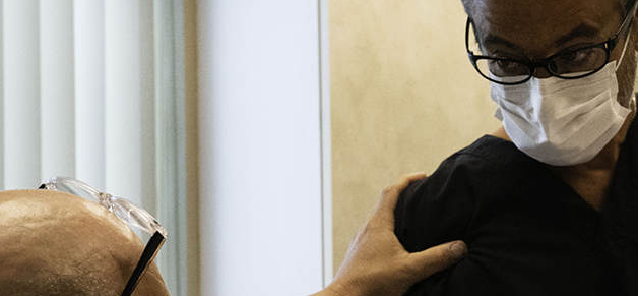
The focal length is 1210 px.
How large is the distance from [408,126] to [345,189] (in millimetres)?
219

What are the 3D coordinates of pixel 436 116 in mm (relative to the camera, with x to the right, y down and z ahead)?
(242, -65, 2500)

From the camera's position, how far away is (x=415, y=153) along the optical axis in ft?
8.06

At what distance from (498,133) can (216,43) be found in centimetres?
130

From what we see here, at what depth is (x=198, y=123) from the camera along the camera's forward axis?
8.62 feet

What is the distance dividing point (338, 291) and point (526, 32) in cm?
35

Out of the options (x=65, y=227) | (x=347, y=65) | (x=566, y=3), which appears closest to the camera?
(x=65, y=227)

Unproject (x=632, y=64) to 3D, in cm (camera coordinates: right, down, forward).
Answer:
(33, -9, 127)

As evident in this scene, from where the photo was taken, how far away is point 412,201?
1346 millimetres

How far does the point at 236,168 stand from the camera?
2512 mm

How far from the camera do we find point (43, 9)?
2.39 meters

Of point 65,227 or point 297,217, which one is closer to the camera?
point 65,227

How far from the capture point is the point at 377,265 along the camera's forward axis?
129 centimetres

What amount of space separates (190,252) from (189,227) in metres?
0.05

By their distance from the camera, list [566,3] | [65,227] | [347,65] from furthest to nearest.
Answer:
[347,65], [566,3], [65,227]

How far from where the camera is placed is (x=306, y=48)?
237cm

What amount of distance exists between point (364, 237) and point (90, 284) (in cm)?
53

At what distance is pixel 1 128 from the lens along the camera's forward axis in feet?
7.49

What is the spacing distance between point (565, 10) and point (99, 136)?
1.44 meters

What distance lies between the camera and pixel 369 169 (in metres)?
2.37

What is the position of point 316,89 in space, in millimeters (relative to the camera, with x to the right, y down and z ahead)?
(-4, -112, 2339)

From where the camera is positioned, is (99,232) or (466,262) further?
(466,262)
